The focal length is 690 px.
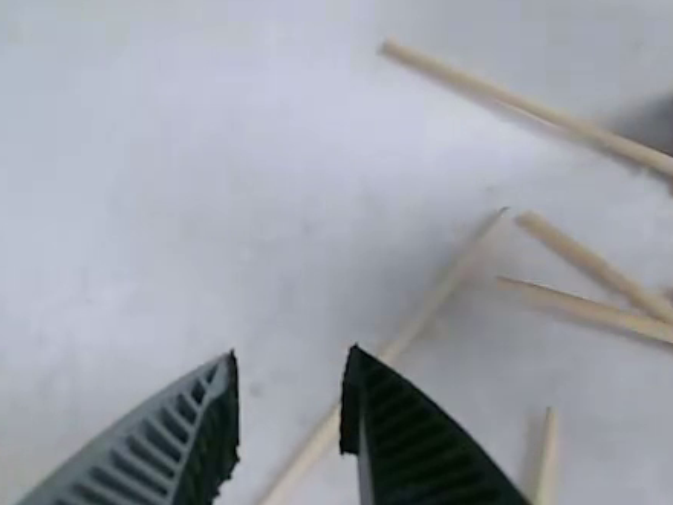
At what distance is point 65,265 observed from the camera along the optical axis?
24.6 cm

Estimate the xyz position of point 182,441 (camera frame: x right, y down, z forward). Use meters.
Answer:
(-0.023, 0.029, 0.104)

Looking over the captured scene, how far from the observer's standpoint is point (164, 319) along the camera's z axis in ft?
0.762

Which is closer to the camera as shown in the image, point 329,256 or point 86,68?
point 329,256

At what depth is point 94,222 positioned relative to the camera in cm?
25.6

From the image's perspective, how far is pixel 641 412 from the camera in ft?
0.689

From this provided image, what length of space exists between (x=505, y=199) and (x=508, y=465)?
9.6cm

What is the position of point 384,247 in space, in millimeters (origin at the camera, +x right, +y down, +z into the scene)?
(17, -2, 245)

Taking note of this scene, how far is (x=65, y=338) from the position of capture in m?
0.230

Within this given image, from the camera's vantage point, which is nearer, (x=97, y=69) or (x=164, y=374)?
(x=164, y=374)

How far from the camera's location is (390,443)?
11.0 centimetres

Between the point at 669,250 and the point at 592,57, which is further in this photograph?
the point at 592,57

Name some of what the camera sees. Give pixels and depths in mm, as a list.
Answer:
- single chopstick (430, 305): 232 mm

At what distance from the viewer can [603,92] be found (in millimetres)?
283

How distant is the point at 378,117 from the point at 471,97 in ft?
0.126

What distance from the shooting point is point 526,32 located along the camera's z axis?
30.5 cm

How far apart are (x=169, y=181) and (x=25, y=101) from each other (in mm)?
88

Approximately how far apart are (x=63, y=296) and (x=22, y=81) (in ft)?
0.403
